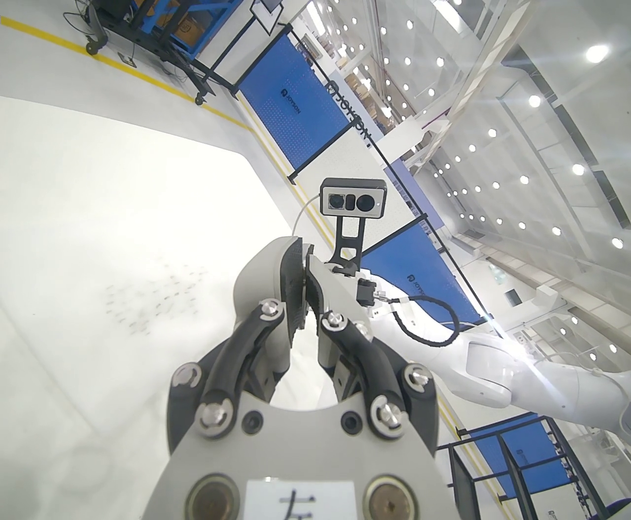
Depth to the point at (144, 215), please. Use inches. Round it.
about 13 in
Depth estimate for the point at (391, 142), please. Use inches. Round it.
about 194 in
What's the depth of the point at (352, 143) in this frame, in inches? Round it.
about 119 in
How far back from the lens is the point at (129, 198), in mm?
about 318 mm
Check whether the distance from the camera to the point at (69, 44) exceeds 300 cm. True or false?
false
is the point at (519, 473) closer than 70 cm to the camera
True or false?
false
